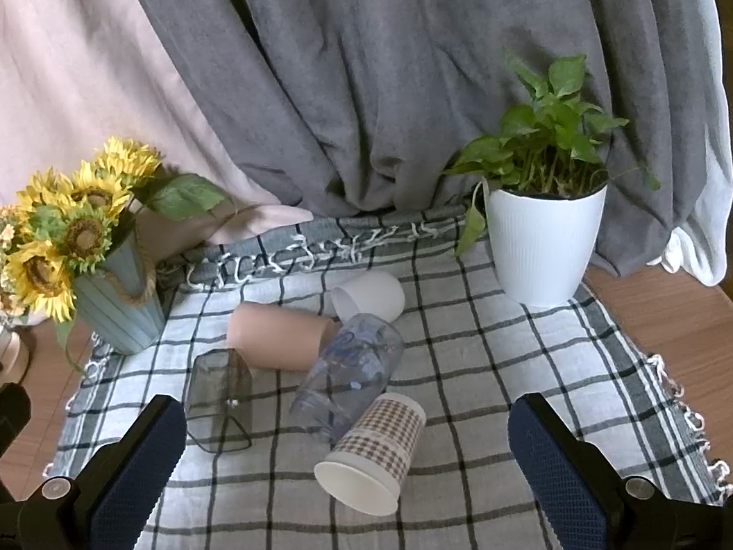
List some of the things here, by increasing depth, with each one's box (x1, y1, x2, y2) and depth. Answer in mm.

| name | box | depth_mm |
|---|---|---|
| checkered paper cup | [314, 392, 426, 516] | 295 |
| white potted plant | [446, 53, 628, 308] | 377 |
| clear glass cup | [290, 313, 404, 445] | 384 |
| pink cup | [227, 301, 339, 372] | 447 |
| white cup | [330, 270, 405, 324] | 463 |

